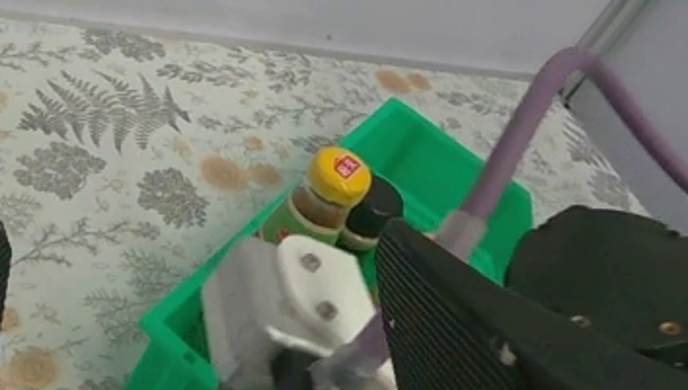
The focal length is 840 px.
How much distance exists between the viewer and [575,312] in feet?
0.783

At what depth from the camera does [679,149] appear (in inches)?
40.13

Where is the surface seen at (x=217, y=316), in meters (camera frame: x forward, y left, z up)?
(0.239, 0.037, -0.034)

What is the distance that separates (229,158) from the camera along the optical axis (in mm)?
708

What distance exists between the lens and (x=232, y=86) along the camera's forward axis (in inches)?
30.76

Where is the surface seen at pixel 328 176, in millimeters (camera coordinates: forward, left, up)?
(435, 10, 10)

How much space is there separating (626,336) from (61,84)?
1.822 ft

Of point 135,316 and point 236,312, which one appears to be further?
point 135,316

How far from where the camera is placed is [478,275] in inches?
4.72

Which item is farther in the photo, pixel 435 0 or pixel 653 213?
pixel 653 213

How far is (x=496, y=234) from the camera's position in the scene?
29.54 inches

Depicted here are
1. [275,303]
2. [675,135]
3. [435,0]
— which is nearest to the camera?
[275,303]

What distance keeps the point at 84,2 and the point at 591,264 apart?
2.060ft

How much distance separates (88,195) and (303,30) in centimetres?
36.6

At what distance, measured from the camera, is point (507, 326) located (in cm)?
10.1

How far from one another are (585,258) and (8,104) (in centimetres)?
51.2

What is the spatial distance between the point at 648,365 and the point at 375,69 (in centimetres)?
84.2

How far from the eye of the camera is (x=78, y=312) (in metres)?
0.535

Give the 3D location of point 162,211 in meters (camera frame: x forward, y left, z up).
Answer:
(0.632, 0.140, -0.013)

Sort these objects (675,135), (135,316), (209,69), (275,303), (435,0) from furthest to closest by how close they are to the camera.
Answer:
(675,135) → (435,0) → (209,69) → (135,316) → (275,303)

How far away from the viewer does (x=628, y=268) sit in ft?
0.817

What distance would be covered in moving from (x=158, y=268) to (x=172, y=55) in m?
0.261
